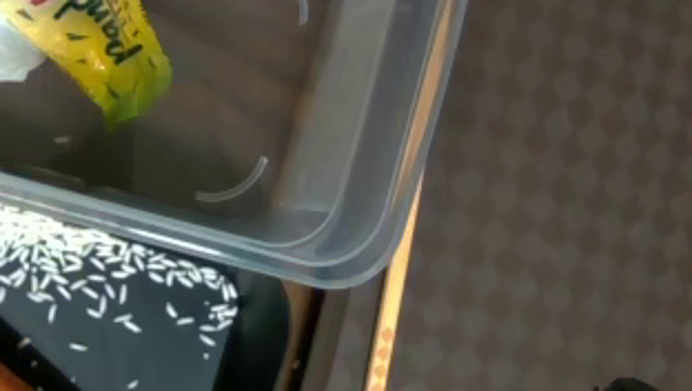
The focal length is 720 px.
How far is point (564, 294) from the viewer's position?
32.1 cm

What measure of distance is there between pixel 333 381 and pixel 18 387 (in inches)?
4.61

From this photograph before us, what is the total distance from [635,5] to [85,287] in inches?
10.42

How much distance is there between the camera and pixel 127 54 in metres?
0.228

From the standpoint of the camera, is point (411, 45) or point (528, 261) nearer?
point (411, 45)

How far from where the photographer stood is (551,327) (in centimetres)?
31.9

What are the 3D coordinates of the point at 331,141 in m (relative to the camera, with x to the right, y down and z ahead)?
(-0.005, -0.018, 0.235)

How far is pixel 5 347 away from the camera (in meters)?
0.242

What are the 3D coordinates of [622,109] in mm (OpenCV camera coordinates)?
(119, -38, 333)

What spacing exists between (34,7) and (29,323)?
110mm

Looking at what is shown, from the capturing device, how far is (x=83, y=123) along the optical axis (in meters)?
0.253

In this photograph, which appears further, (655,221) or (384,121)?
(655,221)

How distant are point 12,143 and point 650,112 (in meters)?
0.270

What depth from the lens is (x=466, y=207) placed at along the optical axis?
0.306m

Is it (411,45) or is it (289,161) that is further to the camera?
(289,161)

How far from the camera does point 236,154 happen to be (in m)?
0.274

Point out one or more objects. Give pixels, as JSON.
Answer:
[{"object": "clear plastic tub", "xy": [435, 29]}]

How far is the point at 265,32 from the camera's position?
0.278 m
